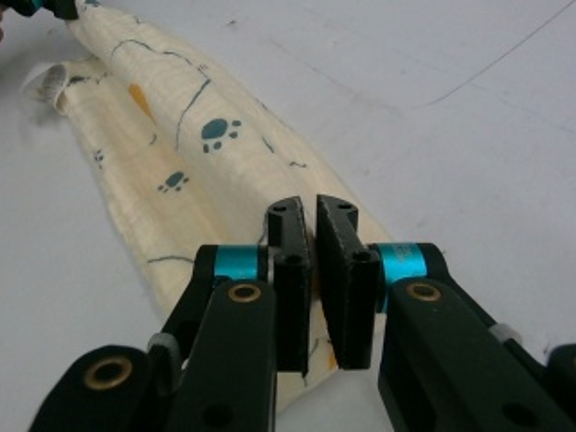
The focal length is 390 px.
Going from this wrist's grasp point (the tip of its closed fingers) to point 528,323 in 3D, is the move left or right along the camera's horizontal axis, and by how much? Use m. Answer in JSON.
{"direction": "right", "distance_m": 0.073}

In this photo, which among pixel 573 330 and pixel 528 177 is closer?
pixel 573 330

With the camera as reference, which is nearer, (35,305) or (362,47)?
(35,305)

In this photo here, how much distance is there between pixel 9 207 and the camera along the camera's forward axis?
0.747ft

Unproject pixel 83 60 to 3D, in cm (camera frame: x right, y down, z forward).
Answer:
(-15.9, -12.1, 29.4)

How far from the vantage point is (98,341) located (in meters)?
0.161

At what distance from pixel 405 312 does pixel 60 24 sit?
0.432 metres

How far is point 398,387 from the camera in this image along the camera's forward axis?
69mm

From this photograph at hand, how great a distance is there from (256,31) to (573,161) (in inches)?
7.82

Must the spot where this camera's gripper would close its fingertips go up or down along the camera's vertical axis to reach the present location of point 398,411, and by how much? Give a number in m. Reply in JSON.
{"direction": "down", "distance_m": 0.027}

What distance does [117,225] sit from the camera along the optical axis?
0.637 feet

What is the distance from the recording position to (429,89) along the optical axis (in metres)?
0.193

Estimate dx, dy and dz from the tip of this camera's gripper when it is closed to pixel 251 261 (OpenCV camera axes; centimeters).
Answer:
(-1.1, 0.3, -2.9)

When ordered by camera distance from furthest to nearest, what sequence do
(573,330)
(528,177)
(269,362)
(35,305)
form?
(35,305), (528,177), (573,330), (269,362)

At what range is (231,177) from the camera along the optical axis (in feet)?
0.491

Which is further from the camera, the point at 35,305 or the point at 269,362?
the point at 35,305

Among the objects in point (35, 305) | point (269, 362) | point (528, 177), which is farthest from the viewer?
point (35, 305)

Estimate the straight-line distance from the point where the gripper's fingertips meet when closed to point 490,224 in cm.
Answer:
8.0

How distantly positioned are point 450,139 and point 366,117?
4.1 cm

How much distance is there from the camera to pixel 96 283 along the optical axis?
7.04 inches

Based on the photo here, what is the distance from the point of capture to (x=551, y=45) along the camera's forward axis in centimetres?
18.8

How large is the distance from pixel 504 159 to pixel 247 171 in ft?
0.341

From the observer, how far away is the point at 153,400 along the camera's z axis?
2.11 inches

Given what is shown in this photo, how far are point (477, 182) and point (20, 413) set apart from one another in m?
0.206

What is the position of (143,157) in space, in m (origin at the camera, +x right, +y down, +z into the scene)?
(-0.081, -0.033, 0.215)

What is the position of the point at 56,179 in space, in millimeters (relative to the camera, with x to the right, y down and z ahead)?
(-141, -23, 230)

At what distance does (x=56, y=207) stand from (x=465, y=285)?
0.689 feet
